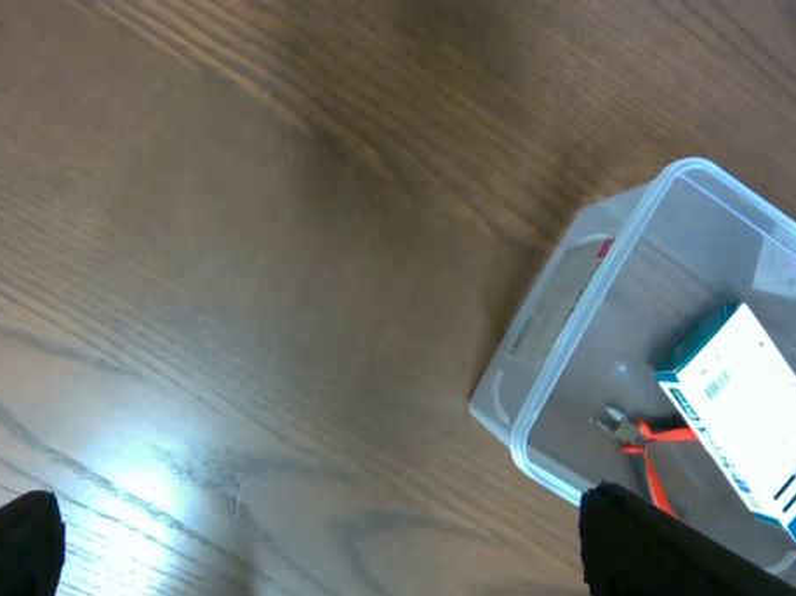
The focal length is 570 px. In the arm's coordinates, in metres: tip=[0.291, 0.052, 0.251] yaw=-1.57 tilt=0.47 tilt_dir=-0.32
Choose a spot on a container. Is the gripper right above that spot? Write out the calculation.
Container: at (678, 249)
Going straight down, the gripper lands at: (271, 361)
Offset right in the picture ≈ 0.277 m
Offset up in the picture ≈ 0.076 m
Picture right, in the arm's axes = (cos(yaw), sin(yaw)) = (cos(-1.57), sin(-1.57)) = (0.001, -1.000)
Picture up, in the arm's axes = (-sin(yaw), cos(yaw)) = (1.000, 0.001)
Move = offset right * picture right + offset up * picture up = 0.277 * (0.001, -1.000) + 0.076 * (1.000, 0.001) = (0.076, -0.277) m
Target = tip + move = (0.291, 0.052) + (0.076, -0.277) = (0.367, -0.225) m
Length of the move = sqrt(0.076^2 + (-0.277)^2) = 0.287 m
Lined up (within 0.02 m)? 0.287 >= 0.02, so no
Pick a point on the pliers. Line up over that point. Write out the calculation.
Pliers: at (633, 431)
Going straight down, the gripper lands at: (271, 361)
Offset right in the picture ≈ 0.249 m
Offset up in the picture ≈ -0.050 m
Picture right, in the arm's axes = (cos(yaw), sin(yaw)) = (cos(-1.57), sin(-1.57)) = (0.001, -1.000)
Picture up, in the arm's axes = (-sin(yaw), cos(yaw)) = (1.000, 0.001)
Move = offset right * picture right + offset up * picture up = 0.249 * (0.001, -1.000) + (-0.050) * (1.000, 0.001) = (-0.050, -0.249) m
Target = tip + move = (0.291, 0.052) + (-0.050, -0.249) = (0.241, -0.197) m
Length of the move = sqrt((-0.050)^2 + (-0.249)^2) = 0.254 m
Lined up already (within 0.02 m)? 0.254 >= 0.02, so no
